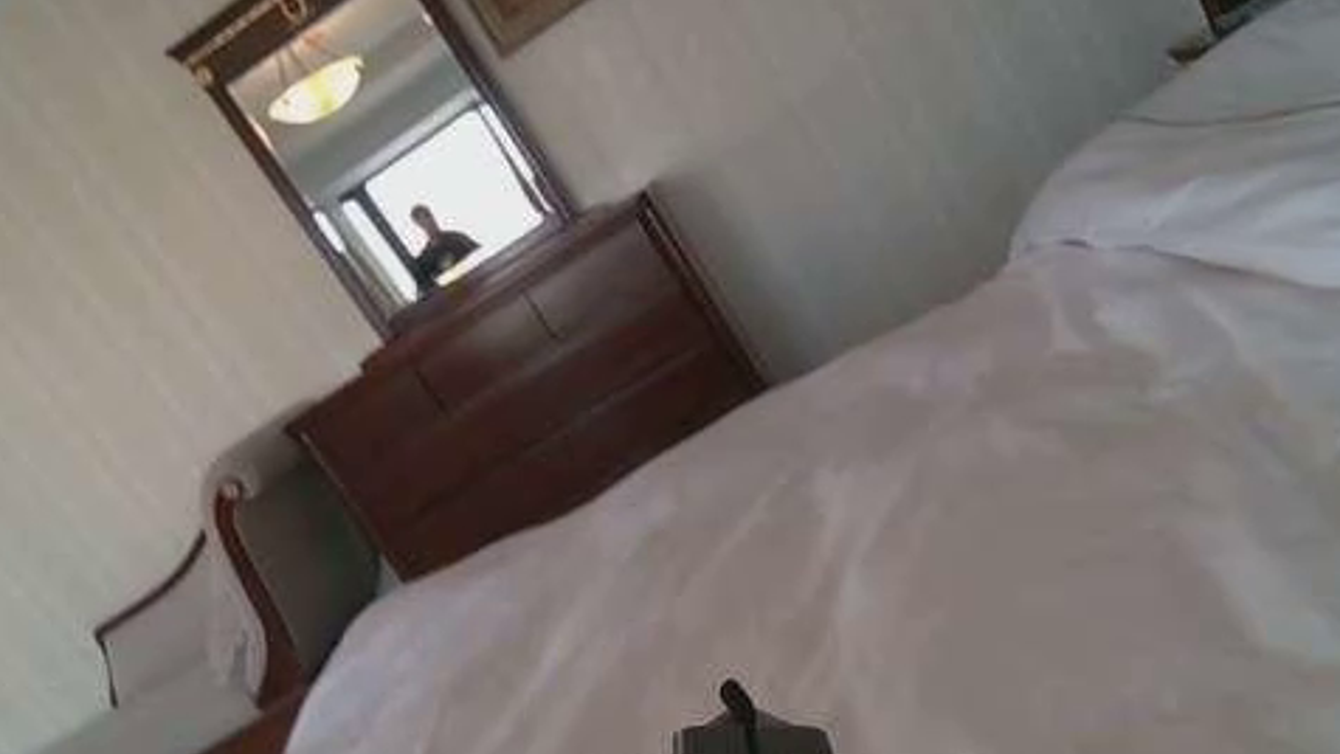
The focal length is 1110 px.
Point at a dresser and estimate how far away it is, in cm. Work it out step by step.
Pixel: (581, 355)
Edge pixels: (344, 497), (702, 283)
Apparent span = √((702 − 344)² + (497 − 283)²) = 417 px
Actual span ≈ 110.5 cm
Depth = focal length × actual span / apparent span = 1110 × 110.5 / 417 = 294.1 cm
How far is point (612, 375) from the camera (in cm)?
284.9
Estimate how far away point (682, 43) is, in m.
3.03
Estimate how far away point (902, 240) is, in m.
3.18
